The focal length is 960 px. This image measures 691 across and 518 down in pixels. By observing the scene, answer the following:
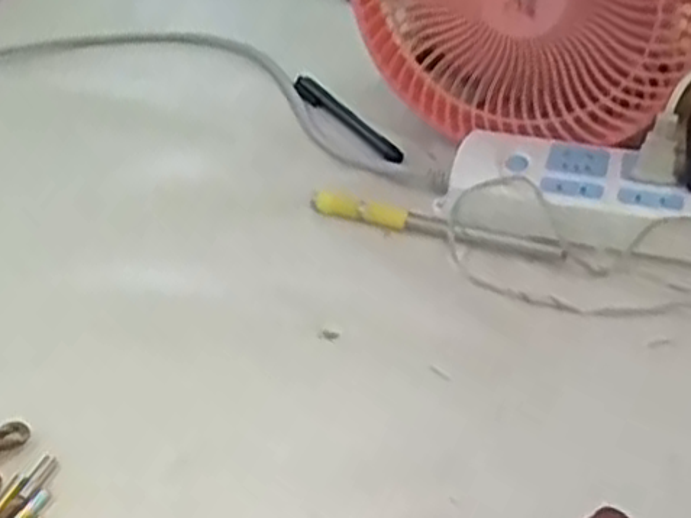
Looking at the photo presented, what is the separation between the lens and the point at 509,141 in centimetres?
59.2

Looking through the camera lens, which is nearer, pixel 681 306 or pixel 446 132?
pixel 681 306

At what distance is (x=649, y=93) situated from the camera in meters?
0.569

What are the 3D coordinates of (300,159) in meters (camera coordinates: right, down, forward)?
(-0.030, -0.066, 0.640)

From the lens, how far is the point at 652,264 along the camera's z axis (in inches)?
20.28

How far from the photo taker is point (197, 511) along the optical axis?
15.20 inches

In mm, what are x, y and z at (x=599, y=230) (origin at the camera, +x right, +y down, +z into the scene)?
(139, -16, 532)

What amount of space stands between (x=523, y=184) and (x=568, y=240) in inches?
1.57

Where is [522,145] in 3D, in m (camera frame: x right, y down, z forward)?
(0.107, -0.069, 0.584)

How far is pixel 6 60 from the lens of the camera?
2.417 feet

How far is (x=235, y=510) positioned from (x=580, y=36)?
0.345m

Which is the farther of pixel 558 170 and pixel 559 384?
pixel 558 170

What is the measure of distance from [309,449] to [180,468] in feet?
0.182

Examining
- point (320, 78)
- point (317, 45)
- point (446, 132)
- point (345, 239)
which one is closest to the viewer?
point (345, 239)

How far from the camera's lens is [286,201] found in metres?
0.585

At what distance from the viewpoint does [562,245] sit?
526mm

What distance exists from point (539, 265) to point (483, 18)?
174mm

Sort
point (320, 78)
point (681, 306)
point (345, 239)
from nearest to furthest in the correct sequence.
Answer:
point (681, 306), point (345, 239), point (320, 78)

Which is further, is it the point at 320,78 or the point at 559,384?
the point at 320,78

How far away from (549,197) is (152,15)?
1.891ft

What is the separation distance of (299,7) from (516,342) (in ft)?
1.630

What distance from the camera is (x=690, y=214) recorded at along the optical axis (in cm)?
51.8

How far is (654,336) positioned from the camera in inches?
18.81
